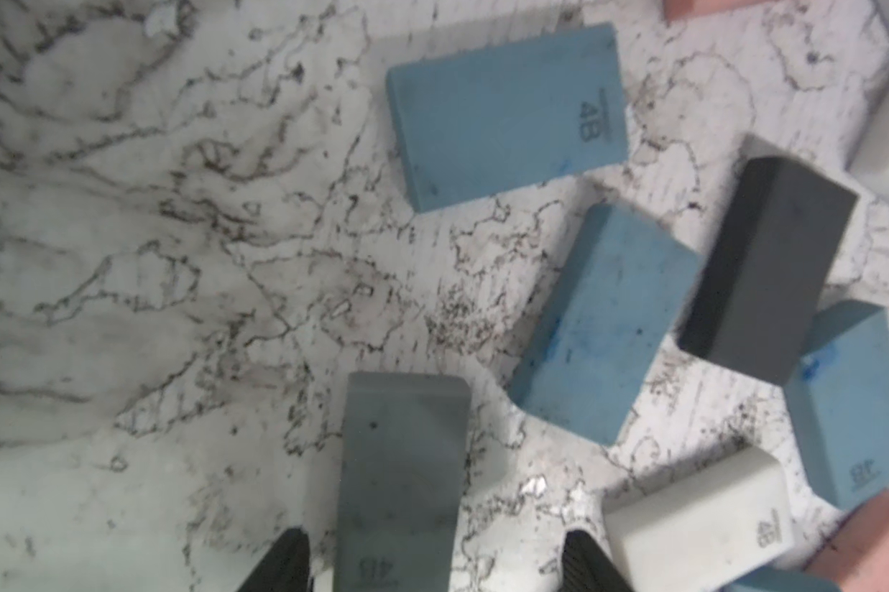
Operator: Sweeping a vertical line from the image's left edge toward its right, would it reach the black eraser located at x=769, y=266 before the blue eraser located at x=507, y=116?
Robot: No
Operator: When swapping the blue eraser located at x=507, y=116 and the white eraser located at x=693, y=529, which object travels toward the right of the frame: the white eraser located at x=693, y=529 or the blue eraser located at x=507, y=116?
Robot: The blue eraser
Operator: To centre the black eraser located at x=769, y=266, which direction would be productive to pan, left or right?
Robot: Right
